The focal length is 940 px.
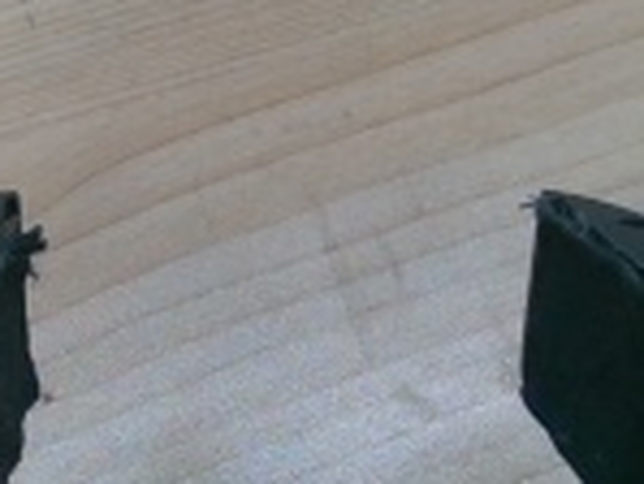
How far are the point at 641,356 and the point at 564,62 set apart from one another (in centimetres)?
10.1

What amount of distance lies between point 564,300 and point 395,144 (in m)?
0.07

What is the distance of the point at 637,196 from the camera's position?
0.542ft

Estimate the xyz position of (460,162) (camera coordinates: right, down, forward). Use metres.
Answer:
(0.023, -0.014, 0.168)

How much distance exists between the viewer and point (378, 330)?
0.16m

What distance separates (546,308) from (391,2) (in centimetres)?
9.6

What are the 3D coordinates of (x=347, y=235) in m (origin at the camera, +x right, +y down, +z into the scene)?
(0.004, -0.001, 0.163)

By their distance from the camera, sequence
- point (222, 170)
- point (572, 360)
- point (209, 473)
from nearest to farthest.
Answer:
point (572, 360) < point (209, 473) < point (222, 170)

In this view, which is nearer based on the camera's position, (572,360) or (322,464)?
(572,360)

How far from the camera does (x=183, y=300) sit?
15.8 cm

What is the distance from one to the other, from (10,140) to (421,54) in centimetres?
7.9

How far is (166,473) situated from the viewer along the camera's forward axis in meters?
0.15

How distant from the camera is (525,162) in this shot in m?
0.17

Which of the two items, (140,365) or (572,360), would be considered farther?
(140,365)

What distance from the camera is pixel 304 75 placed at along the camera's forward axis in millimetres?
176

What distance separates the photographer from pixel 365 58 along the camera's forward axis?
0.18 meters

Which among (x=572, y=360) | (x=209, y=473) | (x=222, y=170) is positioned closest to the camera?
(x=572, y=360)

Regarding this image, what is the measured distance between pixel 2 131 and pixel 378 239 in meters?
0.07

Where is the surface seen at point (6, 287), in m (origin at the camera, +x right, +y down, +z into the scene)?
(-0.031, 0.004, 0.088)

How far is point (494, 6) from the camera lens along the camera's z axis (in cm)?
18.2

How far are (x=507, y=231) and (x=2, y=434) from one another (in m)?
0.10

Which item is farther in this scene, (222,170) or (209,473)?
(222,170)

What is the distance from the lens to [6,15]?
18.4cm
